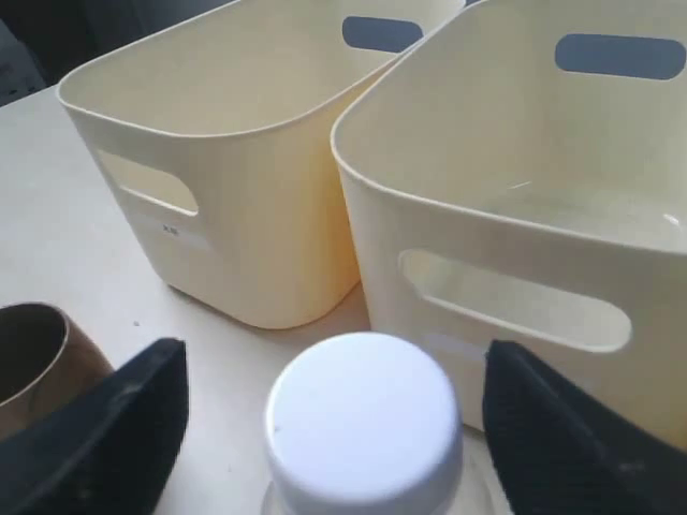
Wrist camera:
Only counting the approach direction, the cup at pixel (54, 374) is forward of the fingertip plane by 9.0 cm.
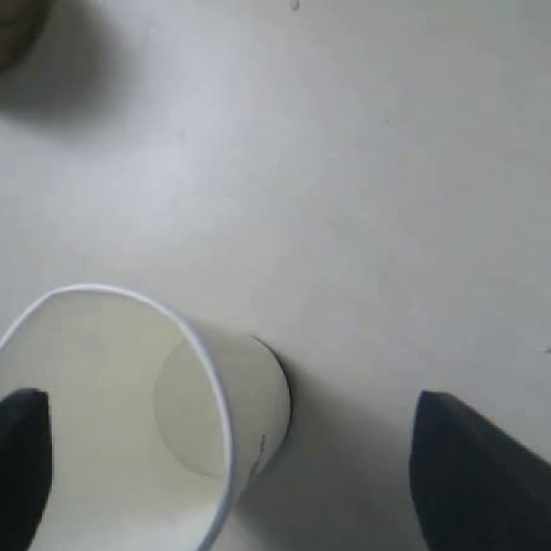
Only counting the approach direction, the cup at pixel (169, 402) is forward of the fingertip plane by 9.6 cm.
